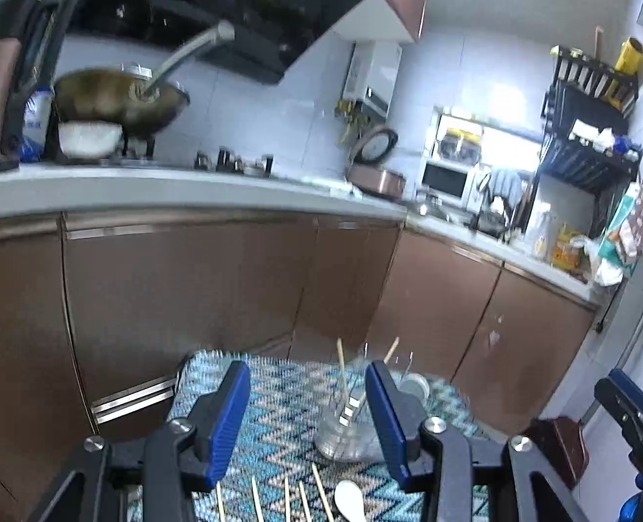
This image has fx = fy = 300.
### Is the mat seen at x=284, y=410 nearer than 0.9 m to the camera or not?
Yes.

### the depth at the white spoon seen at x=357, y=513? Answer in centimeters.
29 cm.

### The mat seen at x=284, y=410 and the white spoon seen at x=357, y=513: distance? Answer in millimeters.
223 mm.

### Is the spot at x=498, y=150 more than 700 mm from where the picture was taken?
Yes.

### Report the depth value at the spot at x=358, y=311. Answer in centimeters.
117 cm.

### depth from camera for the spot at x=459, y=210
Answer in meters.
1.55 m.

